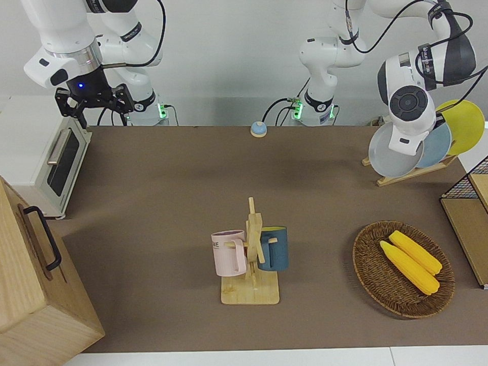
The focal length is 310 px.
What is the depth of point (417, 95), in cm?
63.4
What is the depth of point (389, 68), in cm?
69.6
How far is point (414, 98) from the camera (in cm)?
63.7
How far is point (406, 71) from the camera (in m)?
0.67
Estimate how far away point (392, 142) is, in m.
0.80
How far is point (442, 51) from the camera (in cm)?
63.8
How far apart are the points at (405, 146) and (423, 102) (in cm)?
16.8
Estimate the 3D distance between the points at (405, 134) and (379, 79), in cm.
15.6
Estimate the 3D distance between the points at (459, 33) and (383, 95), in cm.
17.5
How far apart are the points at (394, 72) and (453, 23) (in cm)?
14.5
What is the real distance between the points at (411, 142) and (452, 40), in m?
0.23
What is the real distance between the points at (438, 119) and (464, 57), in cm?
24.5
